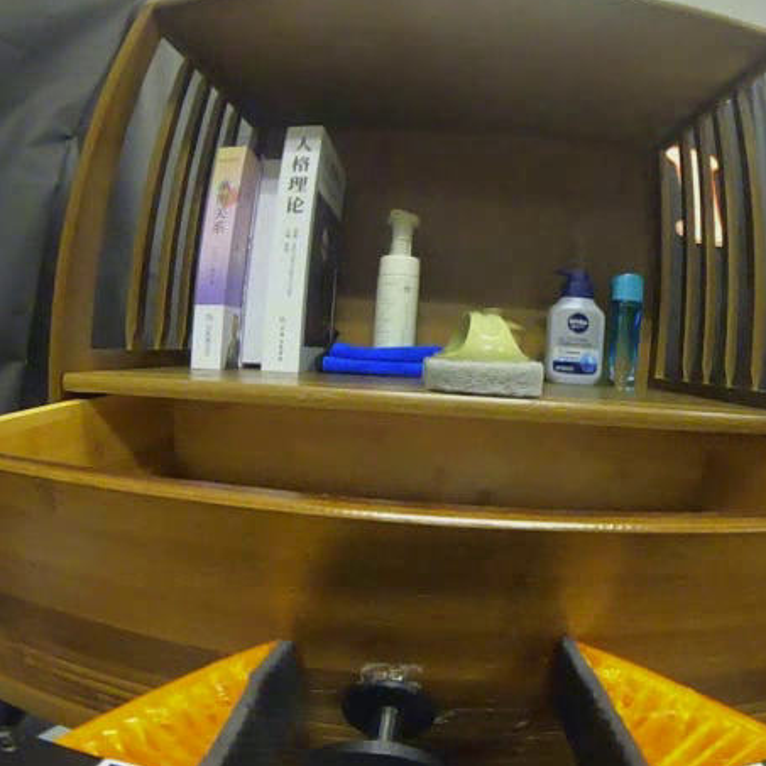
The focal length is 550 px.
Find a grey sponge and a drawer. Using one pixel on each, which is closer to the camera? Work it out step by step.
Grey sponge: at (509, 379), depth ≈ 33.2 cm
Drawer: at (119, 535), depth ≈ 13.9 cm
Depths: 13.9 < 33.2
Closer: drawer
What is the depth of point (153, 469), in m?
0.421
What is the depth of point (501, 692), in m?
0.145
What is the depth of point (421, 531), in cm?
13.7
